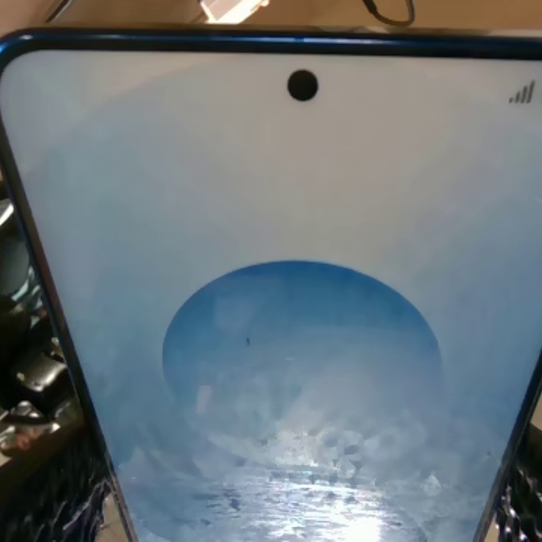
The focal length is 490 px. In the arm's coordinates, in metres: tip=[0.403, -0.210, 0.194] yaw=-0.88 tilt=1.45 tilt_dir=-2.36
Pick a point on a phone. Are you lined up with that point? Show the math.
Phone: pixel (304, 301)
Spot straight below the gripper: (303, 444)
Offset right in the image ≈ 0.019 m
Offset up in the image ≈ 0.008 m
Image right, in the arm's axes = (cos(yaw), sin(yaw)) = (cos(-0.88), sin(-0.88)) = (0.637, -0.771)
Image up, in the arm's axes = (-sin(yaw), cos(yaw)) = (0.771, 0.637)
Move = offset right · image right + offset up · image up = 0.019 · (0.637, -0.771) + 0.008 · (0.771, 0.637) = (0.018, -0.010) m
Goal = tip + move = (0.403, -0.210) + (0.018, -0.010) = (0.421, -0.220) m
Length of the move = √(0.018² + (-0.010)²) = 0.021 m
Lined up (within 0.02 m)? 0.021 ≥ 0.02, so no
